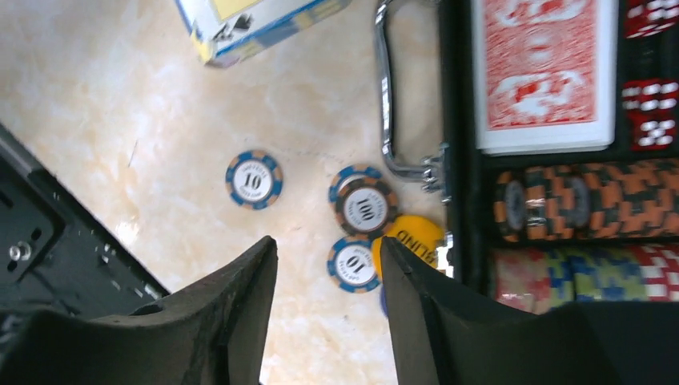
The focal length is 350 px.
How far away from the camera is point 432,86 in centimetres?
21.1

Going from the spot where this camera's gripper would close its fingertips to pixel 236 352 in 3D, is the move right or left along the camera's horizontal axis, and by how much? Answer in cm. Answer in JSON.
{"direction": "left", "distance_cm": 2.3}

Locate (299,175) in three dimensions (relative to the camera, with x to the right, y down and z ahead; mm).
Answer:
(-27, -13, 231)

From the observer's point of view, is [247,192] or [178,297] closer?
[178,297]

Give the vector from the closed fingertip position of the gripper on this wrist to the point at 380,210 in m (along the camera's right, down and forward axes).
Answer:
(0.030, -0.011, 0.071)

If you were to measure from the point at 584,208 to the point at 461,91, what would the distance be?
0.08 m

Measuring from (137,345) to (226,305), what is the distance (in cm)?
3.8

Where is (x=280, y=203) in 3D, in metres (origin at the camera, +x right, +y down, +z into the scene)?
(-0.040, 0.006, 0.236)

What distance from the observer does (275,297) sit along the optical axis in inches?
9.66

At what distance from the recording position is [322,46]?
0.715 ft

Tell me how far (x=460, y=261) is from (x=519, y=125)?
0.253ft

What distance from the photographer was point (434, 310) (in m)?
0.08

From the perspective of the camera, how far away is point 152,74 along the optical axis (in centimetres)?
23.8

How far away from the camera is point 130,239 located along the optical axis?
25.7cm

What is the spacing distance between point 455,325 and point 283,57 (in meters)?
0.20

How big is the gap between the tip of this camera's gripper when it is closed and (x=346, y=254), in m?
0.08

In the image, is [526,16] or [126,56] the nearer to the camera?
[526,16]

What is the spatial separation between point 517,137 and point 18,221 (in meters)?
0.35

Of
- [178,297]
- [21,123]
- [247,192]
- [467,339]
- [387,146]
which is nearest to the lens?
[467,339]

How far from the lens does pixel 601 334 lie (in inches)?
1.31

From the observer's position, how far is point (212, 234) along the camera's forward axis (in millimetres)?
247

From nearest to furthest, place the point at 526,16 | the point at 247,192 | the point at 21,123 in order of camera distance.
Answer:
the point at 526,16, the point at 247,192, the point at 21,123

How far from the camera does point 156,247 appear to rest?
0.26 meters

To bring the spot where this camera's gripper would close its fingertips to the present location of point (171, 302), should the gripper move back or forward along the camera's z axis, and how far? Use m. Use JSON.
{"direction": "back", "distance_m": 0.070}

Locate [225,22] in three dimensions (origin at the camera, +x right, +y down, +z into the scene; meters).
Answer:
(-0.068, -0.102, 0.203)

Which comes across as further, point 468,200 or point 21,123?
point 21,123

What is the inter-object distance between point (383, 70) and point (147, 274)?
0.736ft
